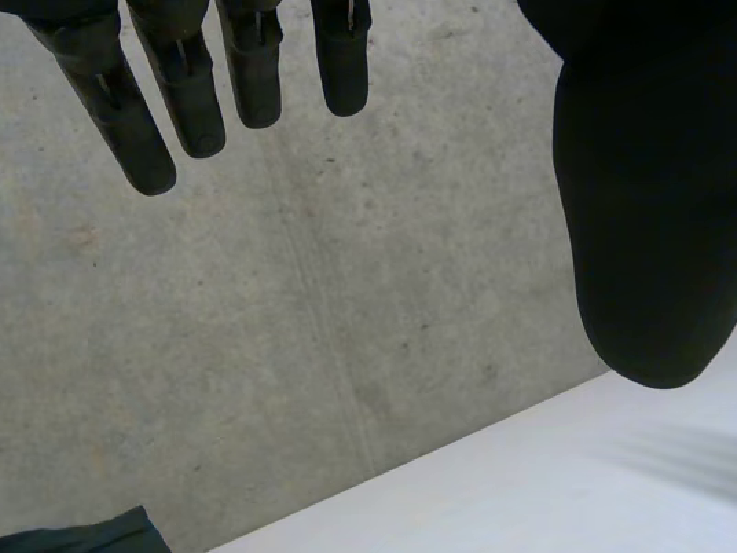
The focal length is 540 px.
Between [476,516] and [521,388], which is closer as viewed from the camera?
[476,516]

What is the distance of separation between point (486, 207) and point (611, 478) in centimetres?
41.7

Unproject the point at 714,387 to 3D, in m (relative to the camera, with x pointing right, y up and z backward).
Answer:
(0.419, -0.135, -0.659)

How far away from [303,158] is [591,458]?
0.502 m

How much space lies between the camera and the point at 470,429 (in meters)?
0.774

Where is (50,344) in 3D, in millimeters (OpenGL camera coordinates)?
(-369, -79, -610)

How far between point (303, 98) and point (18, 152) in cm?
35.2

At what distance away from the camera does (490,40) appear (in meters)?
0.832

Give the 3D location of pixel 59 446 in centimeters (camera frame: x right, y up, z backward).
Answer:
(-35.7, -19.7, -60.6)

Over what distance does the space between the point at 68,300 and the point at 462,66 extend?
0.630 meters

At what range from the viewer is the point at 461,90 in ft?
2.656

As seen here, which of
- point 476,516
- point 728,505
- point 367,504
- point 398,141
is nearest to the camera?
point 728,505

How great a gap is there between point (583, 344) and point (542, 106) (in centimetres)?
37.7

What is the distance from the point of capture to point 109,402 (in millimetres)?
626

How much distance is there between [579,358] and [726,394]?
9.04 inches

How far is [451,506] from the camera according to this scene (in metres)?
0.566

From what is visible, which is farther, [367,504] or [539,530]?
[367,504]

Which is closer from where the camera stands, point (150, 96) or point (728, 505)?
point (728, 505)

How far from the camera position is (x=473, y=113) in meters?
0.813

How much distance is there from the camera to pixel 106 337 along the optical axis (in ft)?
2.069

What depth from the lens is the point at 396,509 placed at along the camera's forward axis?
23.61 inches

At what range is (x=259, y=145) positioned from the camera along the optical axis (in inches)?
27.83

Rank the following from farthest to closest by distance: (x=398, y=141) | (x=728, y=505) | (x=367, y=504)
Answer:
1. (x=398, y=141)
2. (x=367, y=504)
3. (x=728, y=505)
